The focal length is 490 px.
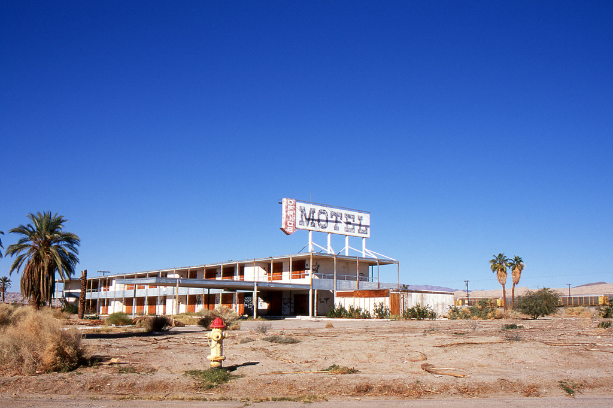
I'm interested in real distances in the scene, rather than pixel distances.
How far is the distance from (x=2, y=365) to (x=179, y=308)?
159 feet

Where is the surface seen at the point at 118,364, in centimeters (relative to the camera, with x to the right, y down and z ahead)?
(-423, 361, 1112)

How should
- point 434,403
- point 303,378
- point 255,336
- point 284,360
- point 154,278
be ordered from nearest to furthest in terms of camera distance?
point 434,403 < point 303,378 < point 284,360 < point 255,336 < point 154,278

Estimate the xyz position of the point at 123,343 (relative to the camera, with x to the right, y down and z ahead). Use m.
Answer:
(-5.65, 4.30, 15.24)

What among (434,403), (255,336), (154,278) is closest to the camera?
(434,403)

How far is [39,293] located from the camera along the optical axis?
35812 millimetres

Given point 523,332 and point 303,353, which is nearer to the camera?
point 303,353

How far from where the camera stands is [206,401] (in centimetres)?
848

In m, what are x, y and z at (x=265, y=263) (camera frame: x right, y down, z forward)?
(-4.43, 6.46, 53.41)

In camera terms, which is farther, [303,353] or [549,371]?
[303,353]

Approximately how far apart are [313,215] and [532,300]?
21443 mm

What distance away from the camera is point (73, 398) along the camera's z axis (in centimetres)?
860

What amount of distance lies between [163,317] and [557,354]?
52.4 feet

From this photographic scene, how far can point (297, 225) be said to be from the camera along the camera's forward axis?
159ft

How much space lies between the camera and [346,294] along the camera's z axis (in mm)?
45094

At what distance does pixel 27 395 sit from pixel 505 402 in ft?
27.3

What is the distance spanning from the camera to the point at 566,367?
11.1 meters

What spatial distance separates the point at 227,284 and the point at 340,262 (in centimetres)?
1541

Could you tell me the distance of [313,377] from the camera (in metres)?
9.92

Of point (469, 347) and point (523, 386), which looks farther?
point (469, 347)

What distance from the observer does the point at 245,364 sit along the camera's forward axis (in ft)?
37.1

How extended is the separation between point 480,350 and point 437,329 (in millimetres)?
10216

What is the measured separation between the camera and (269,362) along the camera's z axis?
461 inches
